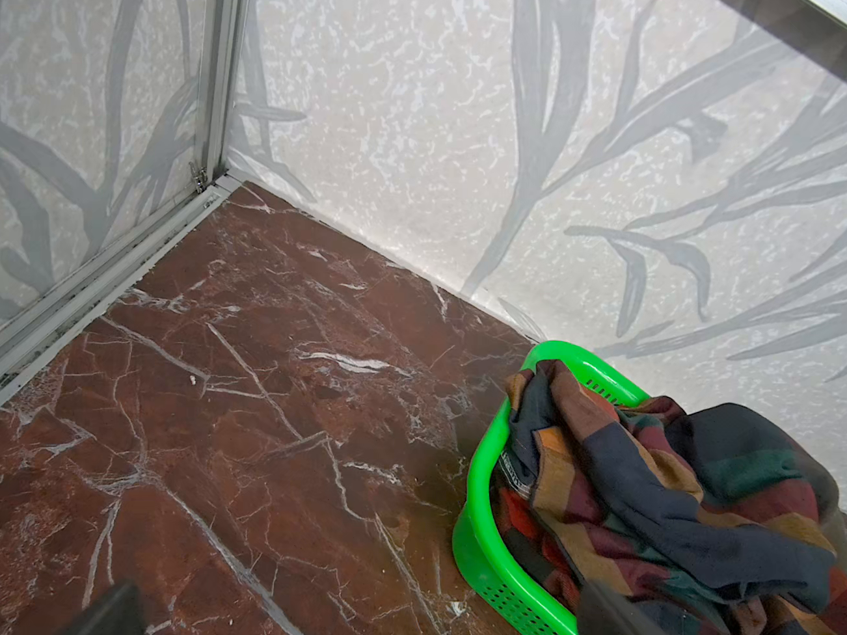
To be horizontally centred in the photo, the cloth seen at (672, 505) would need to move left.
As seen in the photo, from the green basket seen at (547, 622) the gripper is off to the left.
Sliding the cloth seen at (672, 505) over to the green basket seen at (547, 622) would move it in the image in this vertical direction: down.
